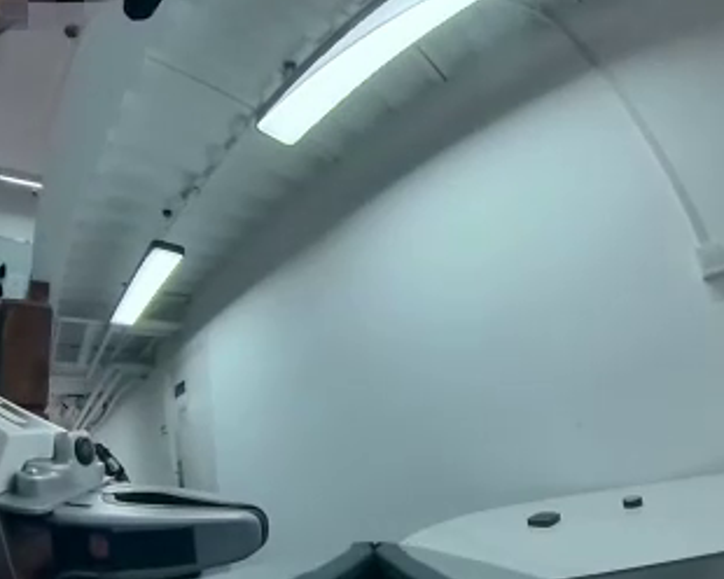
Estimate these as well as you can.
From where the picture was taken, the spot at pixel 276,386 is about 81.1in away.
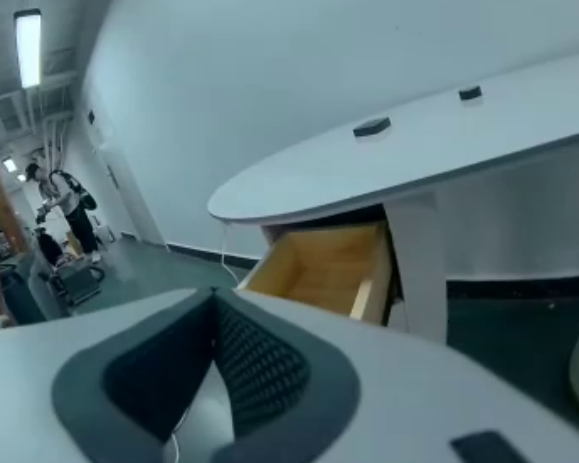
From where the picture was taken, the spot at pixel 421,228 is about 18.4in away.
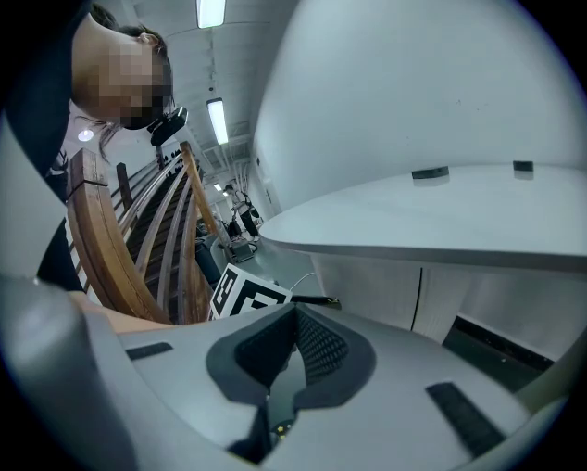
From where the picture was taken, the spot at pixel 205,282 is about 53.9in away.
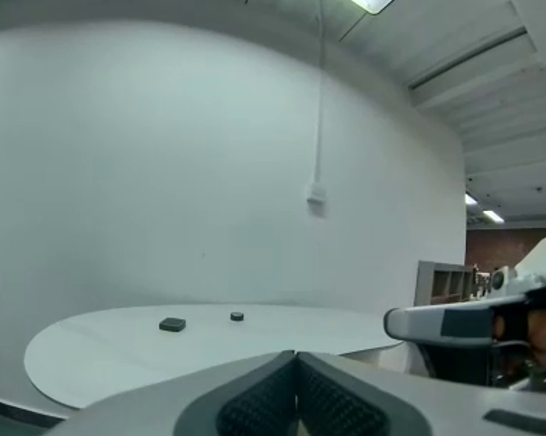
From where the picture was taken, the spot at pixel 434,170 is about 62.4in away.
